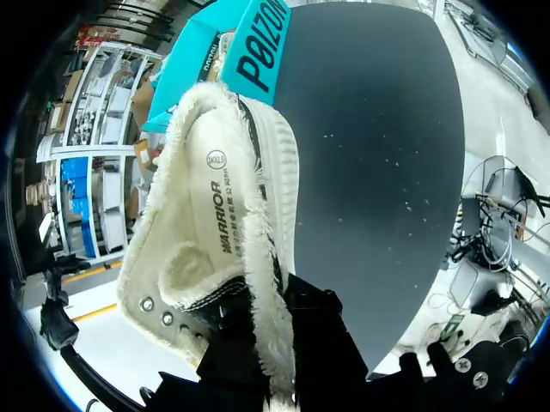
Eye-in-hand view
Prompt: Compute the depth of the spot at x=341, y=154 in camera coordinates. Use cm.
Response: 29.2 cm.

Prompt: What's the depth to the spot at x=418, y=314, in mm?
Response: 242 mm.

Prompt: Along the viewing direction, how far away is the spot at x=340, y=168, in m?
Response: 0.297 m.

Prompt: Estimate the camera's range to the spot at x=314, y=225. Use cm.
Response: 33.1 cm.

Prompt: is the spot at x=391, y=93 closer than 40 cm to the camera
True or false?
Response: True.

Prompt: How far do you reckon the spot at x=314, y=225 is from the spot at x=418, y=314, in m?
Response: 0.295 m.

